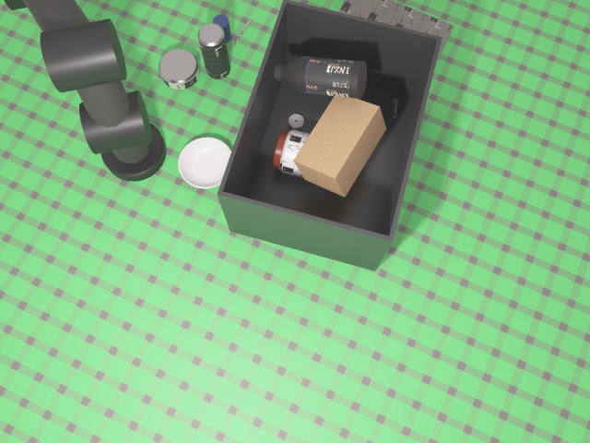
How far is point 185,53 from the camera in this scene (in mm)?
1293

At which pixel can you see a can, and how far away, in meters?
(214, 51), 1.207 meters

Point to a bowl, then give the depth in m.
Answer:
[204, 162], 1.251 m

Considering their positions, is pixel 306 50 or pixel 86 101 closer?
pixel 86 101

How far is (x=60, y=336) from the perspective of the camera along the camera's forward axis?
1.148 metres

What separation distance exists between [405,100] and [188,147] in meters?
0.473

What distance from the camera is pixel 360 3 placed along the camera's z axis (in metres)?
1.360

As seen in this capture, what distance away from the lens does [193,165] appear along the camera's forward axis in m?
1.249

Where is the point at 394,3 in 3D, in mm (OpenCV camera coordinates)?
(224, -493, 1360)

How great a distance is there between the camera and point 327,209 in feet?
4.012

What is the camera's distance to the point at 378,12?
1.353m

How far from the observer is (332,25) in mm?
1138

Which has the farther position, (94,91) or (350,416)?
(350,416)

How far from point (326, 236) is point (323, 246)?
72 mm

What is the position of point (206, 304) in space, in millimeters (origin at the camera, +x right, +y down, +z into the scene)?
(-171, 160, 1168)

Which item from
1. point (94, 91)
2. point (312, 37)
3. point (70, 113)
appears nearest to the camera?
point (94, 91)

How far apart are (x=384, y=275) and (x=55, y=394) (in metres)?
0.661

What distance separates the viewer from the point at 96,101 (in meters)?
1.019

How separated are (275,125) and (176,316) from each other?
1.461 ft
